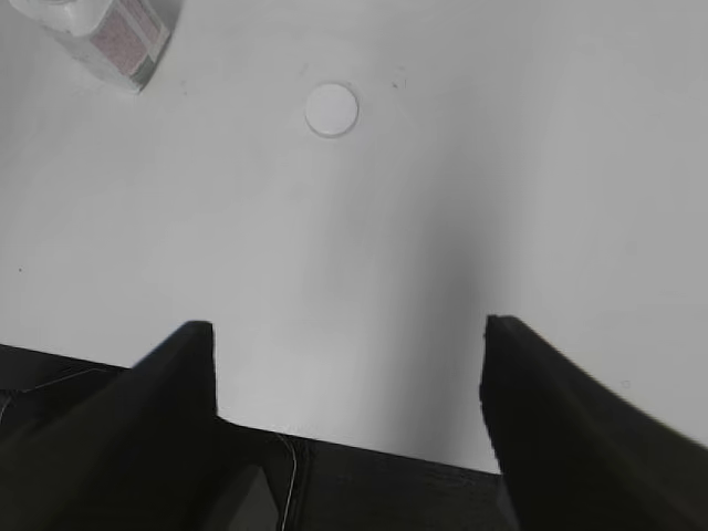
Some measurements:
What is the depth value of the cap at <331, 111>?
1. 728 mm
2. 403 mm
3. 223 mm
2. 403 mm
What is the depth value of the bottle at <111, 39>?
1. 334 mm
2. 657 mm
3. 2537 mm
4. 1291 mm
1. 334 mm
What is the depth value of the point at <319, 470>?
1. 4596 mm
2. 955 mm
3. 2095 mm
2. 955 mm
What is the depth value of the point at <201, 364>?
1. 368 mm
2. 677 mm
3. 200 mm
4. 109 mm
4. 109 mm
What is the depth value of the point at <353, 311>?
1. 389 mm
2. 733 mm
1. 389 mm
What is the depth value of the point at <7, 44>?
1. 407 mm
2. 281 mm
1. 407 mm
